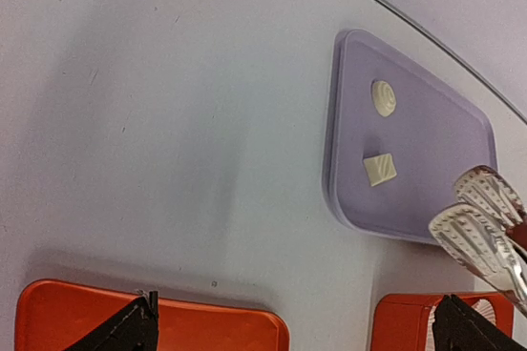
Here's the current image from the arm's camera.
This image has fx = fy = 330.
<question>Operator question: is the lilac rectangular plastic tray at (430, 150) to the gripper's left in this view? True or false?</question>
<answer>false</answer>
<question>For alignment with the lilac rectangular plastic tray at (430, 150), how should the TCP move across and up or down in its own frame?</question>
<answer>right by 157 mm, down by 64 mm</answer>
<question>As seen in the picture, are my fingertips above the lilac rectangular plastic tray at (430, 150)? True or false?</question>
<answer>false</answer>
